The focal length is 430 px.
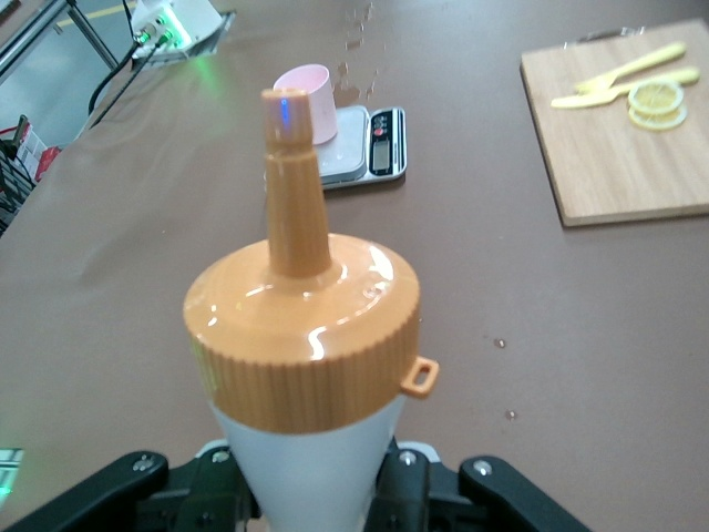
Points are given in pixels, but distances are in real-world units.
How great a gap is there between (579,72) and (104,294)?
733 millimetres

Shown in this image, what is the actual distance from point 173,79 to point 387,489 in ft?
3.380

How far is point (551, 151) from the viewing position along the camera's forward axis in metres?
0.526

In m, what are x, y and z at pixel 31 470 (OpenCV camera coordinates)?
(-0.359, 0.223, 0.469)

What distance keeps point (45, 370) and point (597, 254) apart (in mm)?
676

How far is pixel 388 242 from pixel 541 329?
0.659 feet

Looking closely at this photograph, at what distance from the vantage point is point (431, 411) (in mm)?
401

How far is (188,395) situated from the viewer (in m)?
0.474

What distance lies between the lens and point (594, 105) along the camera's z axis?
550 mm

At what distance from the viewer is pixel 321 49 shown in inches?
33.10

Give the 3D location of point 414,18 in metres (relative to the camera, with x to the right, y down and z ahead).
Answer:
(0.111, -0.482, 0.823)

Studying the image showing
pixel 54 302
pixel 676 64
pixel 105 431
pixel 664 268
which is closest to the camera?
pixel 664 268

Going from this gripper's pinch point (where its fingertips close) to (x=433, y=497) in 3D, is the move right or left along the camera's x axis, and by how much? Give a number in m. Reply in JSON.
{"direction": "right", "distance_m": 0.030}

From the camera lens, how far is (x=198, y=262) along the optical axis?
58.7 cm

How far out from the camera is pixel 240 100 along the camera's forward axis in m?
0.804

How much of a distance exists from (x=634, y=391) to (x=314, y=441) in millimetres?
383

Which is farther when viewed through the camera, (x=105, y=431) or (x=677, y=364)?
(x=105, y=431)

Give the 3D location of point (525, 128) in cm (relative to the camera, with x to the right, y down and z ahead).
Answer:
(23.0, -19.1, 58.2)

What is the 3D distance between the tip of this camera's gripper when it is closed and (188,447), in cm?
34.3

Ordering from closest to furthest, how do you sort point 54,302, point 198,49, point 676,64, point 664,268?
point 664,268 < point 676,64 < point 54,302 < point 198,49

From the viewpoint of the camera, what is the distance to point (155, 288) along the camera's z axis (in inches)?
22.76

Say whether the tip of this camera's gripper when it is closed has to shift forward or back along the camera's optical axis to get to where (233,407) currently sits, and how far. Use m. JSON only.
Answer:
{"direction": "back", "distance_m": 0.080}

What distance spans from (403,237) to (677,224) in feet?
0.957

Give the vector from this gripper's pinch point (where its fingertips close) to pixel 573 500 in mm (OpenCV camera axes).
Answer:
(182, 124, 172)

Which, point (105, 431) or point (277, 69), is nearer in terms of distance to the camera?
point (105, 431)

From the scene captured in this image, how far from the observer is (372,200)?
0.574 m

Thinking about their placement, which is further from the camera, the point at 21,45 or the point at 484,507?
the point at 21,45
